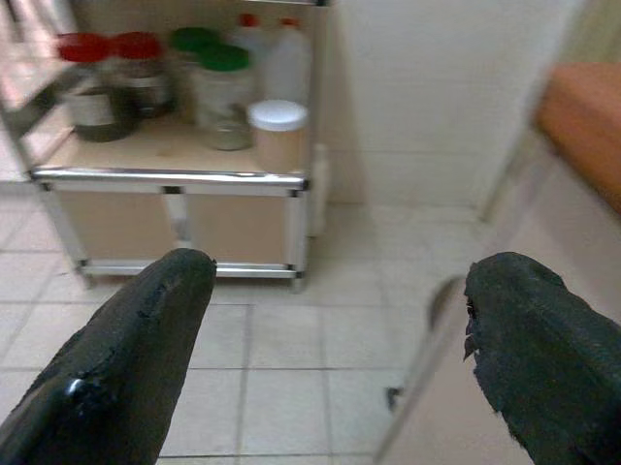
Of the spot at pixel (342, 309) and the spot at pixel (261, 377), the camera is closer to the spot at pixel (261, 377).
As far as I can tell, the spot at pixel (195, 173) is 84 cm from the camera.
The photo places the spot at pixel (360, 388) at a depth of 89 cm.
The spot at pixel (504, 344) lies at roughly 8 cm from the camera.
The spot at pixel (253, 222) has a depth from the camera of 92 cm.
The depth of the spot at pixel (252, 421) is 83 cm.
